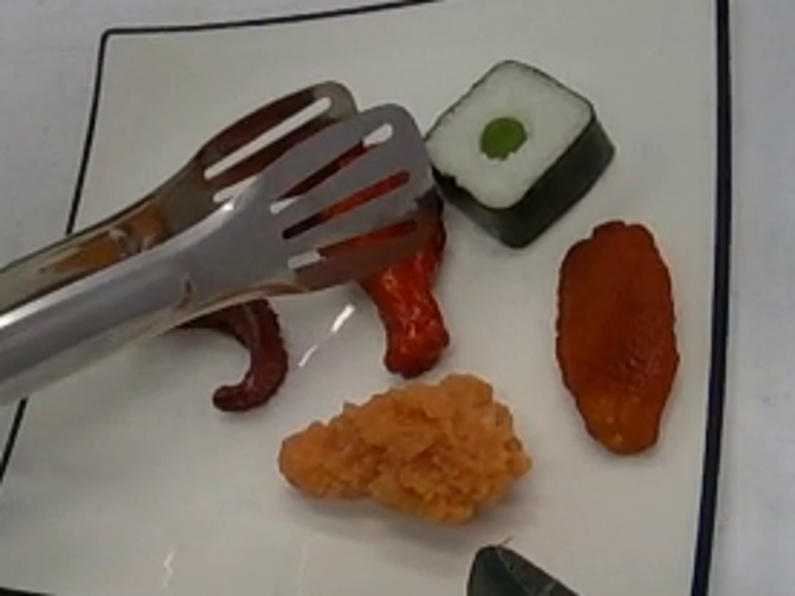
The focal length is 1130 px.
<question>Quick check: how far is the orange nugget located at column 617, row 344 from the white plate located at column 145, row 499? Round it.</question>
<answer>Close to 15 cm.</answer>
